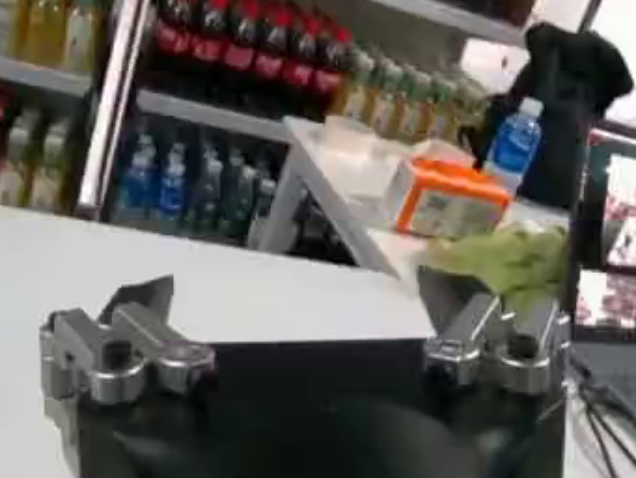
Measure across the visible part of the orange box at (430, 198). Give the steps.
Real size ~ 16.2 cm
Edges: (387, 191), (505, 210)
Apparent size = sqrt((505 - 387)**2 + (210 - 191)**2) = 120 px
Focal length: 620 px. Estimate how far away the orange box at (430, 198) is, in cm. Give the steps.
Distance from the camera = focal length * real size / apparent size = 620 * 16.2 / 120 = 83.7 cm
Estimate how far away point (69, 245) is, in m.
0.54
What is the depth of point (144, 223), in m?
1.39
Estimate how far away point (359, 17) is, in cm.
169.1
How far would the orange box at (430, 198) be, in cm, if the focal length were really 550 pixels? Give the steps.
Distance from the camera = focal length * real size / apparent size = 550 * 16.2 / 120 = 74.2 cm
